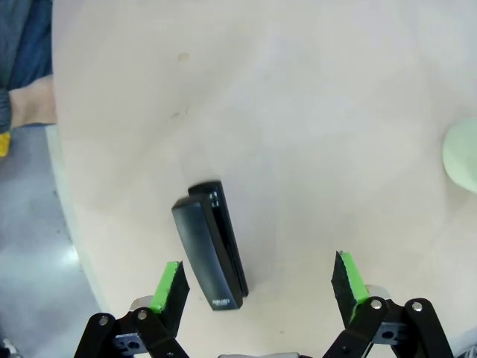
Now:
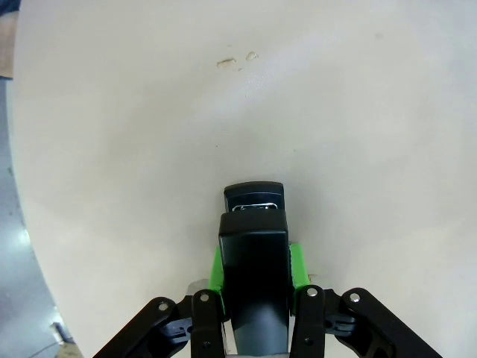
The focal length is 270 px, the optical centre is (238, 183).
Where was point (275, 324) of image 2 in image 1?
[200, 259]
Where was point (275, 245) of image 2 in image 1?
[191, 212]
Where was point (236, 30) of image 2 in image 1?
[179, 95]
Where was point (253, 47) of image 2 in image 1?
[189, 104]
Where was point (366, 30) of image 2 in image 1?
[257, 76]
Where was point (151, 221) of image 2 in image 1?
[148, 210]
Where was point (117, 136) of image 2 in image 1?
[125, 163]
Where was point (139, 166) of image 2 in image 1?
[138, 179]
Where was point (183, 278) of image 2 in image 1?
[168, 244]
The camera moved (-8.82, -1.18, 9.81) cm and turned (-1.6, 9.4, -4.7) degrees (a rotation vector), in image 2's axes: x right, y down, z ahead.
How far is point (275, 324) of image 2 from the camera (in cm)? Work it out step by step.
Match in image 1: (200, 259)
Lens distortion: too large to triangulate
Depth ≈ 11.1 cm
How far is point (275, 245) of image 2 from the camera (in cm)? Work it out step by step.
Match in image 1: (191, 212)
Lens distortion: small
With the camera's turn undone = (191, 212) rotated by (1.6, -9.4, 4.7) degrees = (142, 200)
Parallax in x = 142 − 275 = -133 px
Pixels from centre = 142 − 238 = -96 px
Depth = (focal length × move right − pixels from centre × move ahead) ÷ parallax = (270 × (-8.82) − (-96) × 9.81) ÷ (-133) = (-2381.4 − (-941.76)) ÷ (-133) = -1439.64 ÷ (-133) = 10.8 cm
